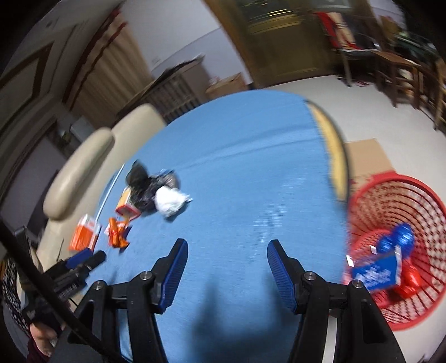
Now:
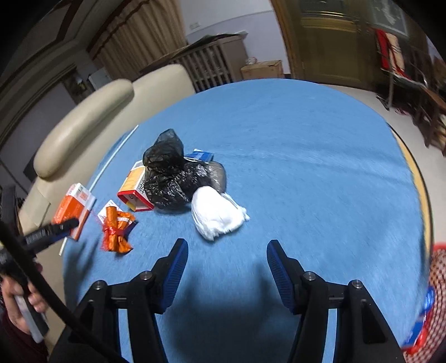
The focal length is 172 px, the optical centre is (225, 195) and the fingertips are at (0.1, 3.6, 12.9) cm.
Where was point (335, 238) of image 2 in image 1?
[243, 196]
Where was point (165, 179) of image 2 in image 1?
[141, 191]
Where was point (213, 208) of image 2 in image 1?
[165, 197]
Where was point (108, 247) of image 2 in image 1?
[112, 243]
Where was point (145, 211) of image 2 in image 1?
[135, 219]
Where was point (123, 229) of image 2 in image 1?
[122, 231]
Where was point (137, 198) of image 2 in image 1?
[129, 211]
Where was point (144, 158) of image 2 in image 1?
[127, 182]
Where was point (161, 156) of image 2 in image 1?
[136, 178]
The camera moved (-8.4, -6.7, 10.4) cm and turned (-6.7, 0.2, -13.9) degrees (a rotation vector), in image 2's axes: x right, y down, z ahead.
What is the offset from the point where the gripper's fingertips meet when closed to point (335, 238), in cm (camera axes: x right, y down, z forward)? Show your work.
In image 1: (243, 196)
Lens distortion: too large to triangulate
Depth by eye ≈ 14.7 cm
Right of the camera ≈ 11.4 cm
Down from the camera ≈ 4.4 cm
Offset = (right, down, depth) - fingertips = (11.4, 4.4, 14.7) - (0.1, 3.6, 12.9) = (11.3, 0.8, 1.8) cm
Is that point where the fingertips would close? no
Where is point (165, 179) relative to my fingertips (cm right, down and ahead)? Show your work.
In image 1: (141, 191)
Lens distortion: too large to triangulate
Depth by eye ≈ 21.3 cm
Right of the camera ≈ -7.8 cm
Down from the camera ≈ -2.1 cm
Offset = (right, down, depth) - fingertips = (-7.8, -2.1, 21.3) - (0.1, 3.6, 12.9) = (-7.9, -5.7, 8.4) cm
Is that point where the fingertips would close? no
